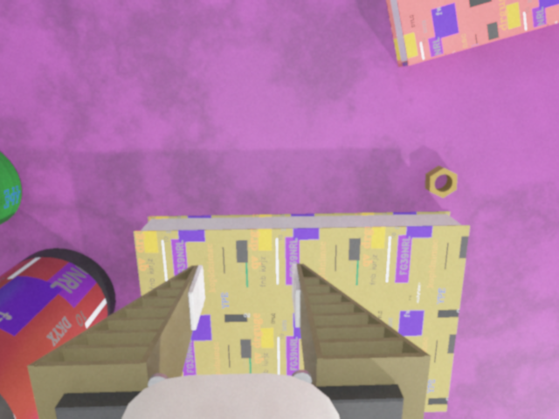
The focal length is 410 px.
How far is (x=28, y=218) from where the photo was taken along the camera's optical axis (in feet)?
0.83

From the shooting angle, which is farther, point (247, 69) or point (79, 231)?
point (79, 231)

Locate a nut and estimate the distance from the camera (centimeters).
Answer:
(446, 187), 24.8 centimeters

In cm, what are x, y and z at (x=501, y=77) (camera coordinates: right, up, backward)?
(12.7, 7.6, -23.5)

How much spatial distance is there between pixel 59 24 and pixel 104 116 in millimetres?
52

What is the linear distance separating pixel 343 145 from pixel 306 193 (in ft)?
0.12

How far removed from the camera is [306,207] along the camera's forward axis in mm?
255

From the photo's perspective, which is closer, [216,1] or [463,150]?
[216,1]

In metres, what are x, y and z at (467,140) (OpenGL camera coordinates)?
(0.112, 0.041, -0.244)

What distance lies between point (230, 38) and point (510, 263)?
223mm

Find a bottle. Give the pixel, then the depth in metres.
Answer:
(6, 337), 0.179 metres

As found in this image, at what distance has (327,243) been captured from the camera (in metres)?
0.23

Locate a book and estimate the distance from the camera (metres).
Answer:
(341, 248), 0.233 metres

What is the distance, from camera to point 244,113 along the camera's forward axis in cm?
23.8

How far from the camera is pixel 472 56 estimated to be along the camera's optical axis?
0.23 metres

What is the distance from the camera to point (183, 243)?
230 millimetres

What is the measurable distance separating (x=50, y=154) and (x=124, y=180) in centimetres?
4.4

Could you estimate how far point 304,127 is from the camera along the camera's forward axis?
0.24 m

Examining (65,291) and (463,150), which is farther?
(463,150)

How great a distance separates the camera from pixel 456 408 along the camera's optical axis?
0.986 ft
